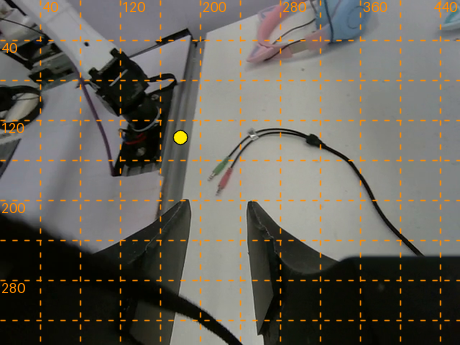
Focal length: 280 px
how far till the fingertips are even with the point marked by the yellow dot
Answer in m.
0.309
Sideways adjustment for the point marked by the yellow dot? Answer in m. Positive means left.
0.089
